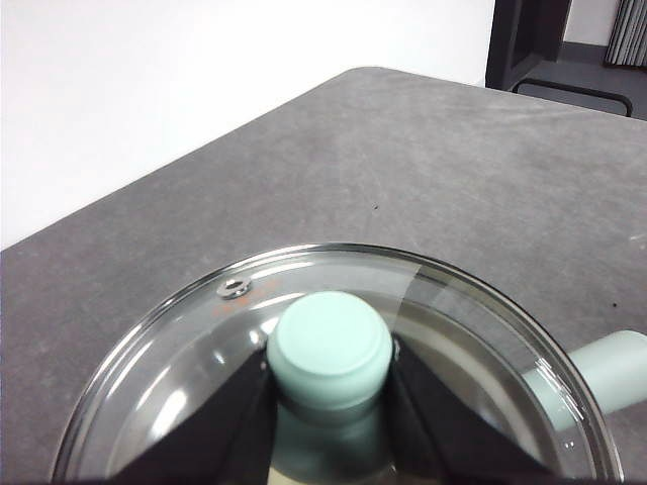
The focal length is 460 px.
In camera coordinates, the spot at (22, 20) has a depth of 0.431 metres.
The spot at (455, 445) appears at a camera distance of 0.073 metres.
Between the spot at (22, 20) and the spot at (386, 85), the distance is 0.515 metres.
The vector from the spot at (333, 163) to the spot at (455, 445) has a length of 0.536 metres.
